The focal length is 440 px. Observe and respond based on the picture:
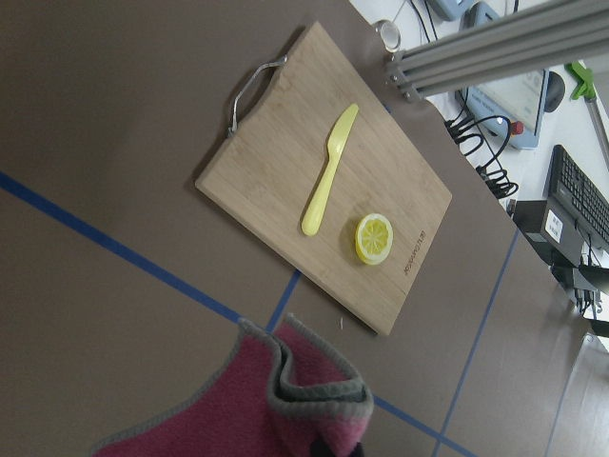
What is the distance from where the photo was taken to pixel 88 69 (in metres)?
0.368

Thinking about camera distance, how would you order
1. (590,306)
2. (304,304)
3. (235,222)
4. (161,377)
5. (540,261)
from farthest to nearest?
(590,306) → (540,261) → (304,304) → (235,222) → (161,377)

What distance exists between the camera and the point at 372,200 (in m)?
0.556

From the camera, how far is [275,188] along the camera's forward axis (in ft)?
1.529

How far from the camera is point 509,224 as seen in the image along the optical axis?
79.7cm

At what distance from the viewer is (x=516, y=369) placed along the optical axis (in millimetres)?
830

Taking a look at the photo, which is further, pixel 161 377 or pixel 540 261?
pixel 540 261

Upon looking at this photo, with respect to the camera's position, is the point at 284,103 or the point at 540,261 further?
the point at 540,261

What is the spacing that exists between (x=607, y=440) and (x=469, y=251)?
856 mm

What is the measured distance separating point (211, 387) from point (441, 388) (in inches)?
21.99

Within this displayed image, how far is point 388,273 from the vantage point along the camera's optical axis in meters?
0.580

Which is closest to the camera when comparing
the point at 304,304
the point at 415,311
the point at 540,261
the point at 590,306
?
the point at 304,304

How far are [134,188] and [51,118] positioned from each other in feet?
0.275

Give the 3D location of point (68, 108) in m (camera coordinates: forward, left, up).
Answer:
(0.360, 0.192, 0.100)

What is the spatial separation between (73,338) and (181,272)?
10.5 cm

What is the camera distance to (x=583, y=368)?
1.033 m

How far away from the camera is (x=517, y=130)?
3.005 feet

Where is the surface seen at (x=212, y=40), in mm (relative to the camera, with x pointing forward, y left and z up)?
(435, 91, 187)

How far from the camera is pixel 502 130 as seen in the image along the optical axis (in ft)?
2.988

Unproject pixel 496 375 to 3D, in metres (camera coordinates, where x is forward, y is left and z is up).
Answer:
(0.787, -0.340, -0.257)

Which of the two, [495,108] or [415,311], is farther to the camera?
[495,108]

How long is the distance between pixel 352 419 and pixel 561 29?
43.9cm

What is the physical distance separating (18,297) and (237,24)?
323 mm
